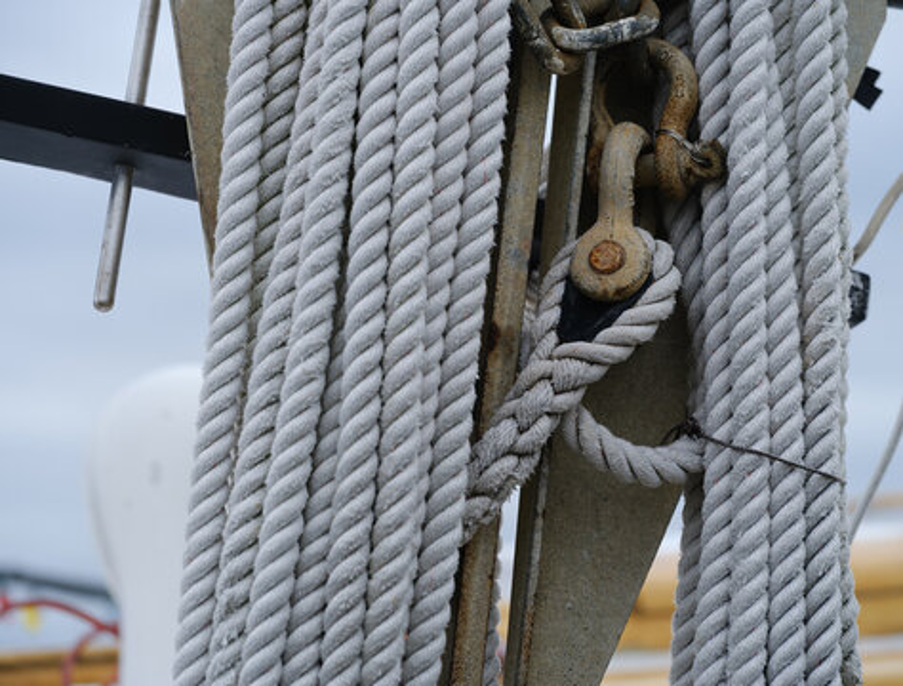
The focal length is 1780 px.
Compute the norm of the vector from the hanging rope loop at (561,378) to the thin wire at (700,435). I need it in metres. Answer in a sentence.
The distance from the hanging rope loop at (561,378) to the thin wire at (700,435) is 0.107 m.
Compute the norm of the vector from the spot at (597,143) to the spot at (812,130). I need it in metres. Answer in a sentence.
The distance from the spot at (597,143) to the spot at (812,130) is 0.142 m.
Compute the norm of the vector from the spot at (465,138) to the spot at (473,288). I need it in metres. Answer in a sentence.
The distance from the spot at (465,138) to the spot at (473,288) is 0.093 m.
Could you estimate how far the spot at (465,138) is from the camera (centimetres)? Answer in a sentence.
The z-distance from the camera to the spot at (465,138) is 110.1 cm.
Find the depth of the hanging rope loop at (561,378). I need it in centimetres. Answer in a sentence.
The hanging rope loop at (561,378) lies at roughly 112.0 cm from the camera.
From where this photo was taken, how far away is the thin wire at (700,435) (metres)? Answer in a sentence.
The distance between the lens and the thin wire at (700,435) is 1.158 m.
